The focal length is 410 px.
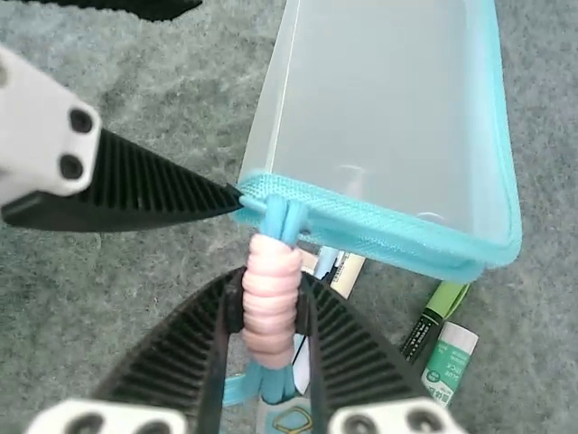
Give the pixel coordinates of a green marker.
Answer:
[431,318]

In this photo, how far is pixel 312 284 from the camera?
130 mm

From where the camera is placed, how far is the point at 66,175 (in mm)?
86

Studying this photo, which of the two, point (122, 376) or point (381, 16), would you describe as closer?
point (122, 376)

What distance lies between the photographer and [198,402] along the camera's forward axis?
7.9 cm

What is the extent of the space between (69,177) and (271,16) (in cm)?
21.2

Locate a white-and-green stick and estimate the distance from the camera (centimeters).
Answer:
(448, 356), 23.6 centimeters

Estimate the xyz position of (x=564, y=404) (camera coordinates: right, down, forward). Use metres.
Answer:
(0.167, 0.117, 0.253)

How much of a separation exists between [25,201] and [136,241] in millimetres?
145

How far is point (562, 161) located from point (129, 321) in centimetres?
29.1

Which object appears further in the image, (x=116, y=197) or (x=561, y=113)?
(x=561, y=113)

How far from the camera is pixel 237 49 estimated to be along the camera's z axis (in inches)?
9.98

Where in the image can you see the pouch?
[387,117]

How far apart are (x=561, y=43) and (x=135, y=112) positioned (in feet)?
0.97

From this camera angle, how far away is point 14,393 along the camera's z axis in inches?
8.44

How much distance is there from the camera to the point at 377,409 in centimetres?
7.8

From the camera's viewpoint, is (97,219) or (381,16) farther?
(381,16)

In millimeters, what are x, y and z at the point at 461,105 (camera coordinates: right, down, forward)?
(104, -70, 257)

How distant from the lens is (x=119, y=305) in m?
0.23

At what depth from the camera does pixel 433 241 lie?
0.573 ft
